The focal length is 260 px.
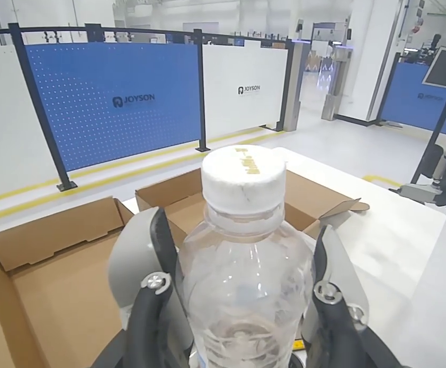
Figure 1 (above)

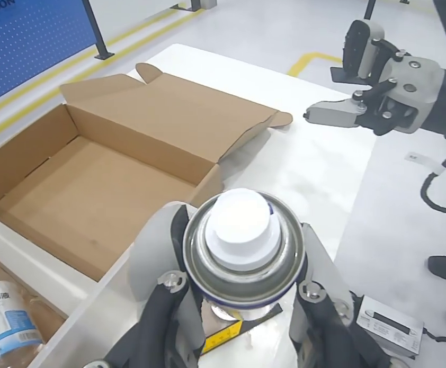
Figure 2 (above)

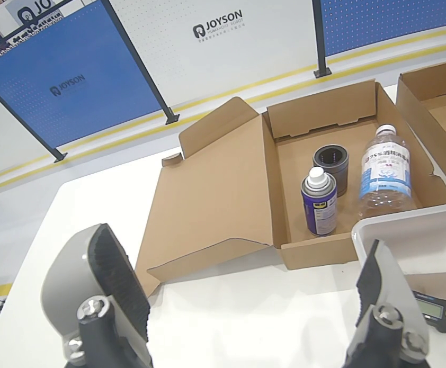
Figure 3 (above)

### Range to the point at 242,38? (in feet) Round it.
7 feet.

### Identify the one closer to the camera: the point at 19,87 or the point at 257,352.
The point at 257,352.

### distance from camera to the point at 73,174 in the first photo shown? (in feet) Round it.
8 feet.

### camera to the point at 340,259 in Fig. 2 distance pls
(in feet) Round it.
4 feet.

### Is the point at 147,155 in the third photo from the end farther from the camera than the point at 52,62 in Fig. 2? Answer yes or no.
Yes.

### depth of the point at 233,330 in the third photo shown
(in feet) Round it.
1 foot.

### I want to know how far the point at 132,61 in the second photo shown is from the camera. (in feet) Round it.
8 feet.

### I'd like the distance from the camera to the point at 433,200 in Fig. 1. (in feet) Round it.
1 foot.

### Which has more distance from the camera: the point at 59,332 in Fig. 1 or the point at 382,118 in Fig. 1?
The point at 382,118 in Fig. 1.

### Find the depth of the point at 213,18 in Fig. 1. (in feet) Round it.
15 feet.

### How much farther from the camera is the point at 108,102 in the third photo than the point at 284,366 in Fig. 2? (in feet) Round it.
8 feet.

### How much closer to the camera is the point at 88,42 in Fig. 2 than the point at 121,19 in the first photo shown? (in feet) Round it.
5 feet.

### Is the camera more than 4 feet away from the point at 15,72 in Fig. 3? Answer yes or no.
Yes.

